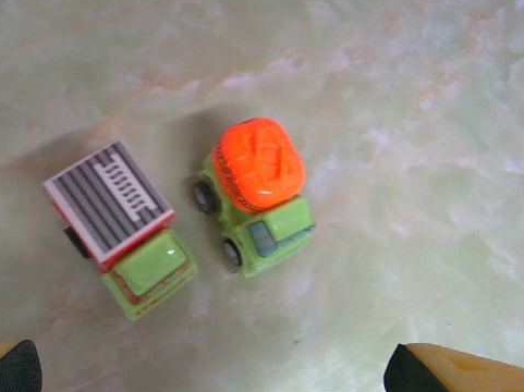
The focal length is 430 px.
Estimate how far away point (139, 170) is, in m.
0.127
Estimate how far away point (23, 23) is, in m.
0.170
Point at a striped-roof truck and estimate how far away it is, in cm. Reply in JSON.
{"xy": [117, 215], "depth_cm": 12.3}
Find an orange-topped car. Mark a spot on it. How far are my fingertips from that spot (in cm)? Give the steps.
Where the fingertips would meet: pixel (215, 337), depth ≈ 9.5 cm
Orange-topped car: pixel (250, 182), depth ≈ 13.6 cm
Ahead = object depth − fingertip depth = 13.6 − 9.5 = 4.1 cm
Right of the fingertips ≈ 1.1 cm
Down from the fingertips ≈ -3.6 cm
Total distance = √(ahead² + right² + down²) = √(4.1² + 1.1² + (-3.6)²) = 5.6 cm
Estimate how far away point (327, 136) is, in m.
0.186
